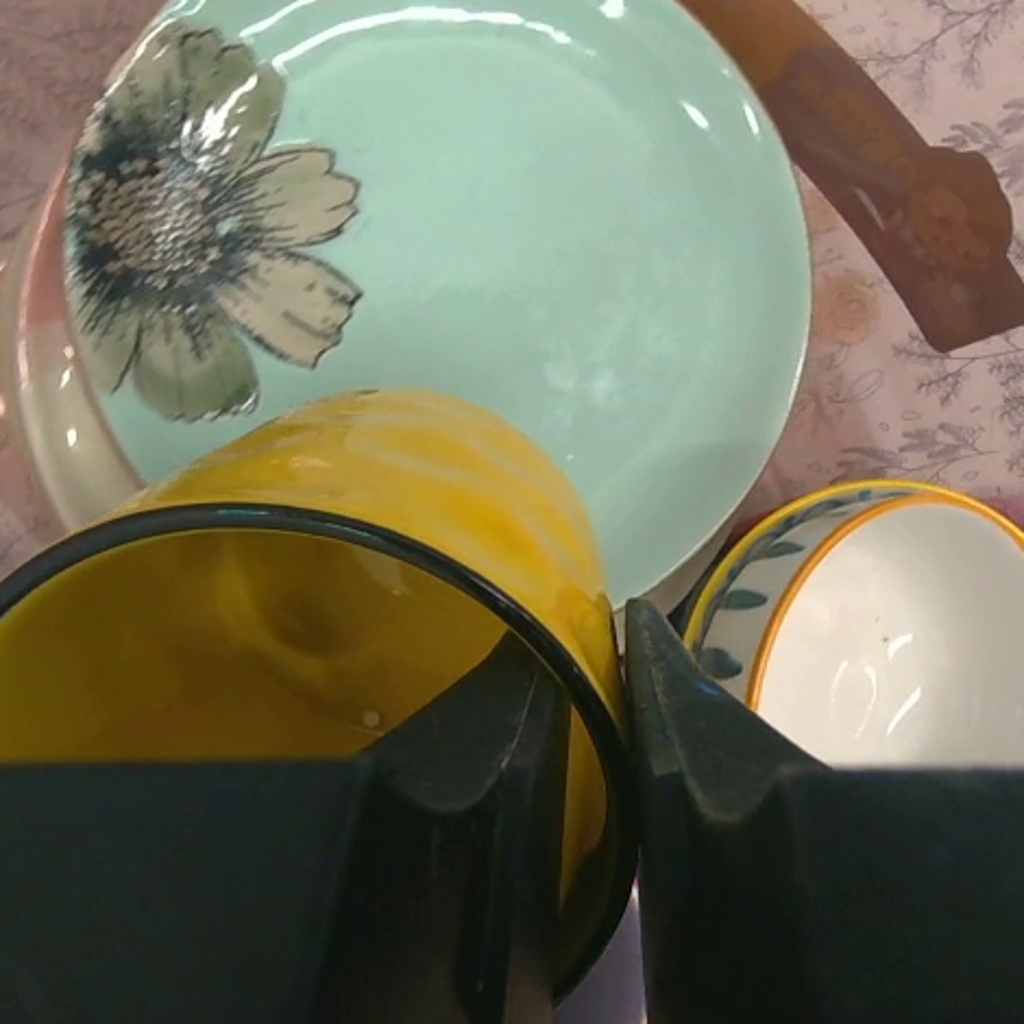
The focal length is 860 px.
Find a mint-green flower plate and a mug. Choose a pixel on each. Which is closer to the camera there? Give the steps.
Mint-green flower plate: at (508, 194), depth ~ 23.8 cm
Mug: at (384, 532), depth ~ 9.9 cm
Comparison: 9.9 < 23.8
Answer: mug
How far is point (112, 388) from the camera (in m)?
0.212
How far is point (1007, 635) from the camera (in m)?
0.256
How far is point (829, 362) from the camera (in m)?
0.334
